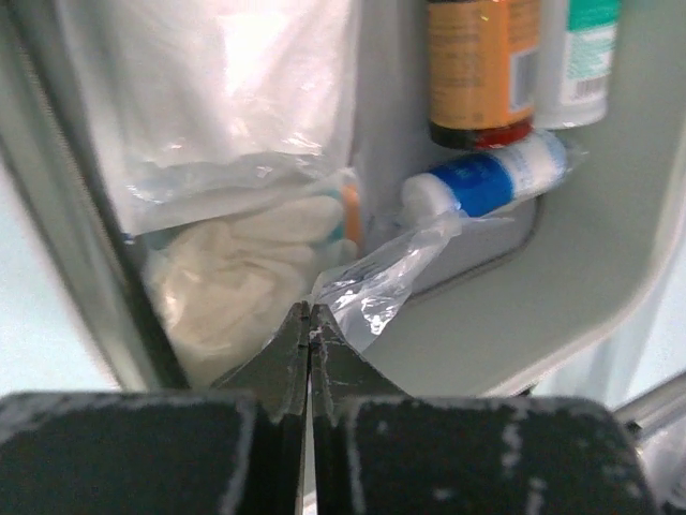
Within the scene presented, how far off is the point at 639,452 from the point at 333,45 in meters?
0.663

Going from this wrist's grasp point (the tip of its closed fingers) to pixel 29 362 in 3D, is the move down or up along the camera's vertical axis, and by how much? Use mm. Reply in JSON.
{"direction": "down", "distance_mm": 25}

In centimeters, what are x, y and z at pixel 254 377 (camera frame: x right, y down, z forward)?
(-1.7, 2.3, 8.7)

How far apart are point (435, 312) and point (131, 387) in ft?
0.528

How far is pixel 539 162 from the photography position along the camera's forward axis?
0.750ft

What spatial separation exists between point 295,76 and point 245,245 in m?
0.065

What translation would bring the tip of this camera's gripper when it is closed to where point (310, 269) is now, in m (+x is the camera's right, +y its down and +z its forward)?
(-0.003, -0.014, 0.043)

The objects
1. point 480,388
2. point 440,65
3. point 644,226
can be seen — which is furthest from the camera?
point 644,226

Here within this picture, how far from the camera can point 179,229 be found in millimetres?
167

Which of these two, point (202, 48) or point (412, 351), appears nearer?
point (202, 48)

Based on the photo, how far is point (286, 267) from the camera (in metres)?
0.186

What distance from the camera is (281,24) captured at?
0.140m

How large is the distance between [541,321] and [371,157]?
0.128m

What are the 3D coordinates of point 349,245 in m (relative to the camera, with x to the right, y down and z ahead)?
(0.003, -0.005, 0.201)

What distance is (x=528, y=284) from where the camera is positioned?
274 mm

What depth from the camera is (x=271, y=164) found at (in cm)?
16.4

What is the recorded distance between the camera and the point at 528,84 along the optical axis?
192 mm

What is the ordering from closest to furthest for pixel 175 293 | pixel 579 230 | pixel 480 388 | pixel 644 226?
pixel 175 293 < pixel 480 388 < pixel 644 226 < pixel 579 230

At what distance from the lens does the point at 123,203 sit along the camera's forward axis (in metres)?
0.150

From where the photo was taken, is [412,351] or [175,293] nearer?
[175,293]

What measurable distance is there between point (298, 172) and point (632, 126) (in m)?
0.166

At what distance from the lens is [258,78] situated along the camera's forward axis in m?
0.145

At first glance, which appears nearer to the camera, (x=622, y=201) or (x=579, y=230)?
(x=622, y=201)

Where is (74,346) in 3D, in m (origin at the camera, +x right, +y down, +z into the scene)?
(-0.117, 0.039, 0.194)

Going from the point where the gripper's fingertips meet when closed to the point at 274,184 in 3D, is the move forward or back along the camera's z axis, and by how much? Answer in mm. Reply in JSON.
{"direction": "forward", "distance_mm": 22}

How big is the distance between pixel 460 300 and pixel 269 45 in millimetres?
179

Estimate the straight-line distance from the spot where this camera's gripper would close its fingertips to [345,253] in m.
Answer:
0.057
